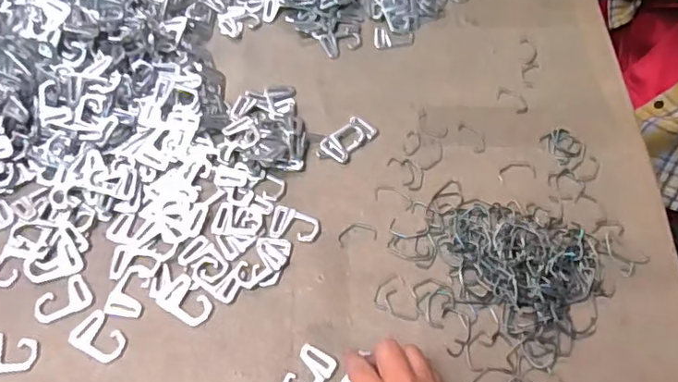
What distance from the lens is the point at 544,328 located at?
458mm

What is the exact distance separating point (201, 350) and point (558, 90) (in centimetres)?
41.5

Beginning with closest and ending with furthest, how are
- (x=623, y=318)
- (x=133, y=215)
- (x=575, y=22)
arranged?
(x=623, y=318), (x=133, y=215), (x=575, y=22)

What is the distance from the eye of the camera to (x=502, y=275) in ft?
1.557

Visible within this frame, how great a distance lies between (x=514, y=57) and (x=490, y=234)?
21.6 cm

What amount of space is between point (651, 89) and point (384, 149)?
0.373 m

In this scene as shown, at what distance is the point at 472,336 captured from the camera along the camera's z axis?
0.462m

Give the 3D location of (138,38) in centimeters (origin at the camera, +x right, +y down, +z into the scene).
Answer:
(-20.0, -15.3, 58.6)

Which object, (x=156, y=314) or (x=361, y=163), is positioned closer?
(x=156, y=314)

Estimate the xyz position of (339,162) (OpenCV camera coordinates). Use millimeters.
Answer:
(1, -27, 544)

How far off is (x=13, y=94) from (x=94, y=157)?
9.8 centimetres

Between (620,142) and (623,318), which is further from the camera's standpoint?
(620,142)

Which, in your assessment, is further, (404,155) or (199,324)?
(404,155)

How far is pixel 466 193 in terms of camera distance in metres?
0.520

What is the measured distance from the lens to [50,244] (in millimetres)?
512

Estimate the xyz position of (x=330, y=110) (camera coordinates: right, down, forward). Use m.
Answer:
(-0.008, -0.080, 0.570)

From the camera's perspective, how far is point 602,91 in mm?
573

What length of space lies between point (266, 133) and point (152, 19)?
0.185 metres

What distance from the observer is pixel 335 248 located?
0.502 meters

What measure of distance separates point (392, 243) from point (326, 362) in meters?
0.111

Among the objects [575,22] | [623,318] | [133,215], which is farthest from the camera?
[575,22]

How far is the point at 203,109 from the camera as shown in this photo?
56.7 cm

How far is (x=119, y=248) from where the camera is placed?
51.0 cm
